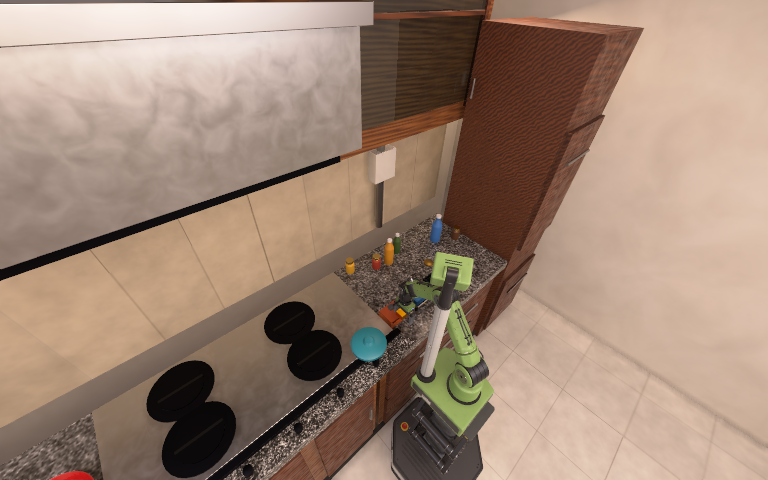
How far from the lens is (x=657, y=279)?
6.891 feet

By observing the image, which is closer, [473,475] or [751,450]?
[473,475]

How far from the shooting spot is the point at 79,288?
115.2 cm

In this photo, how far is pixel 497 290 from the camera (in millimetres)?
2219

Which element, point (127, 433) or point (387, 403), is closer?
point (127, 433)

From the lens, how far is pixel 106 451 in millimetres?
1127

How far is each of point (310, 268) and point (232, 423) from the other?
4.241ft

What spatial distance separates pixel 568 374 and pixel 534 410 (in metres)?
0.465

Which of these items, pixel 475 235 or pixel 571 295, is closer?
pixel 475 235

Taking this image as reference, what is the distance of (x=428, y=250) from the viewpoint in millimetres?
2078

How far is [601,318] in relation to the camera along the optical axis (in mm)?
2528

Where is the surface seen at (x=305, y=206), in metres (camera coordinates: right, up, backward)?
(-0.448, 0.191, -1.703)

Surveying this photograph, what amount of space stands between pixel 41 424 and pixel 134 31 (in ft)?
7.188

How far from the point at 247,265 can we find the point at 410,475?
58.28 inches

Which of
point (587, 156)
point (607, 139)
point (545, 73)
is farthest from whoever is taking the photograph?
point (587, 156)

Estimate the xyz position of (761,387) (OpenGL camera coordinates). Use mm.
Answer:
(2434, -951, -1924)

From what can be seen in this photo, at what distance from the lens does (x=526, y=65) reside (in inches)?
56.62

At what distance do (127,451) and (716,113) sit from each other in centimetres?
312.8

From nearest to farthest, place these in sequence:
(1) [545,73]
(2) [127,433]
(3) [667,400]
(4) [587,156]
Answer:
(2) [127,433]
(1) [545,73]
(4) [587,156]
(3) [667,400]

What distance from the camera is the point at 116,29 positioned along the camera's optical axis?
0.490 meters

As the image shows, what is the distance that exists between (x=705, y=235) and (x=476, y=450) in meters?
1.898

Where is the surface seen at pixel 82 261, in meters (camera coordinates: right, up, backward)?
(-1.126, -0.080, -1.115)

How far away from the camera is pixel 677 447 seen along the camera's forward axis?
2027 millimetres
